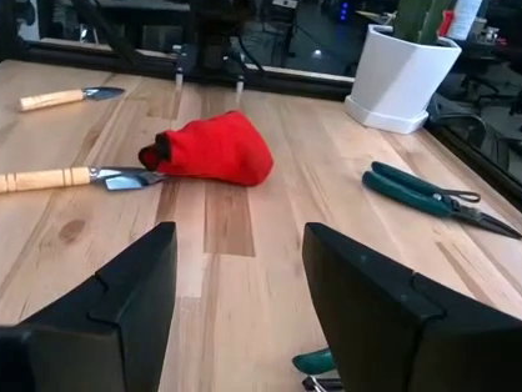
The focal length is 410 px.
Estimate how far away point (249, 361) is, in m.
0.249
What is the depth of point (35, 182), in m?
0.374
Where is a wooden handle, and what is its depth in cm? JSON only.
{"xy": [3, 184], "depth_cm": 36.3}
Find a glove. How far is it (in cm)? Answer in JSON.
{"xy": [219, 150], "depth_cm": 40.6}
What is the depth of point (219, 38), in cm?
69.3
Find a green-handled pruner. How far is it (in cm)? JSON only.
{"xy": [389, 180], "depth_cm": 45.5}
